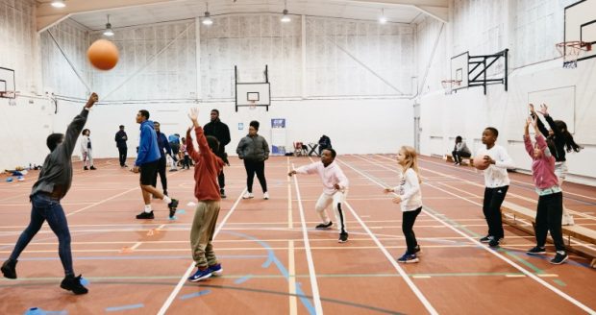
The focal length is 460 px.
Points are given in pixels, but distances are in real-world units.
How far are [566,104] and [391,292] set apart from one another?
12.5m

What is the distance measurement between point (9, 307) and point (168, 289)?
1563 millimetres

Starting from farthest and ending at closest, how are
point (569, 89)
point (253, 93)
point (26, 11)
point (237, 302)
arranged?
point (253, 93)
point (26, 11)
point (569, 89)
point (237, 302)

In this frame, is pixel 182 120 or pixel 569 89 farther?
pixel 182 120

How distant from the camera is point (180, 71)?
31.0 m

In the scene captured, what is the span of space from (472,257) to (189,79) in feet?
89.6

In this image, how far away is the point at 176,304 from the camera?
471 centimetres

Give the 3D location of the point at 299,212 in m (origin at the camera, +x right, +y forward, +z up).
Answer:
(0.03, 9.98, -1.20)

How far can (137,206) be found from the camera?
1088 centimetres

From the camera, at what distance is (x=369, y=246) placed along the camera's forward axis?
7047mm

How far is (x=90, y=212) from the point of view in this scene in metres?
10.2

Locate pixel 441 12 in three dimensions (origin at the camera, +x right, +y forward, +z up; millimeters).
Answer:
(7616, 24328, 7718)

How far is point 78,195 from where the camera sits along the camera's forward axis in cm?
1306

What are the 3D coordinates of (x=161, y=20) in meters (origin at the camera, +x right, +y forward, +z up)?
(-9.03, 30.25, 9.03)

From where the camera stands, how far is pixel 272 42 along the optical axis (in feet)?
101

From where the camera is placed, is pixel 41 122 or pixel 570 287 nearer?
pixel 570 287

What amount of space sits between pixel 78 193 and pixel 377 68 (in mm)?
22387

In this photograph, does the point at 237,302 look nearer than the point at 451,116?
Yes

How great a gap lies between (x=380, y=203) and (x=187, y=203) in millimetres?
4743

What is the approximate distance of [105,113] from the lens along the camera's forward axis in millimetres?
31203

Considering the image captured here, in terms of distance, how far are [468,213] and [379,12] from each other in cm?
2187

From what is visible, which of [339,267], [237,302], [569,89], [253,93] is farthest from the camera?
[253,93]

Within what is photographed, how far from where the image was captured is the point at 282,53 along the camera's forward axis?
101ft
